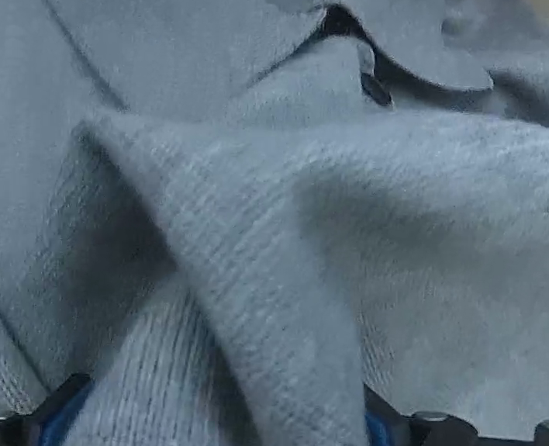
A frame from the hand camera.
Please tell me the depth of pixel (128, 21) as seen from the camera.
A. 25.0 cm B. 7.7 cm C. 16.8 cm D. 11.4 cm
A
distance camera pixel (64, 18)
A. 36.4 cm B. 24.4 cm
B
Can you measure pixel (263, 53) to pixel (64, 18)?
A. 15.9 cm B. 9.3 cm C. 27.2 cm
B
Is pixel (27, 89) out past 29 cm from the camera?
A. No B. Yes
A
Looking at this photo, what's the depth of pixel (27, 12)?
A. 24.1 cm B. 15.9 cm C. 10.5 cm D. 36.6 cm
A
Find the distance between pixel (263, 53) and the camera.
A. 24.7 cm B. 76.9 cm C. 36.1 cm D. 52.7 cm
A
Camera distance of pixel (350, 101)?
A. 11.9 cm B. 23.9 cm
B
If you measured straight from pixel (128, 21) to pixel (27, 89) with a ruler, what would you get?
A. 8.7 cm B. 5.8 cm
B
